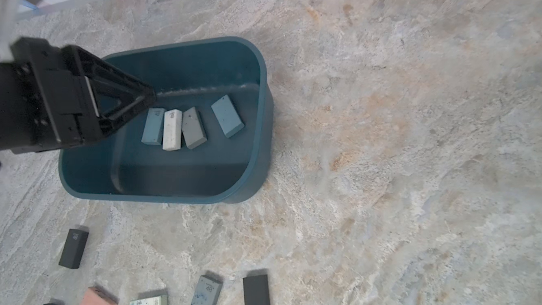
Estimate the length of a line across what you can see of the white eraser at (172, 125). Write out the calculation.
Actual size ≈ 4.9 cm
Endpoints: (171, 150), (173, 109)
Size in pixels = √((173 − 171)² + (150 − 109)²) = 41 px
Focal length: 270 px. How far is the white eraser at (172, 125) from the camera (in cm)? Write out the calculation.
Distance = focal length × actual size ÷ size in pixels = 270 × 4.9 ÷ 41 = 32.3 cm
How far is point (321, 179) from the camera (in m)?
0.294
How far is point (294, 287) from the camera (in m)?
0.277
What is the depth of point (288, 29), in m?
0.346
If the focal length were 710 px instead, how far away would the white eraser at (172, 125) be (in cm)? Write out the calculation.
Distance = focal length × actual size ÷ size in pixels = 710 × 4.9 ÷ 41 = 84.9 cm
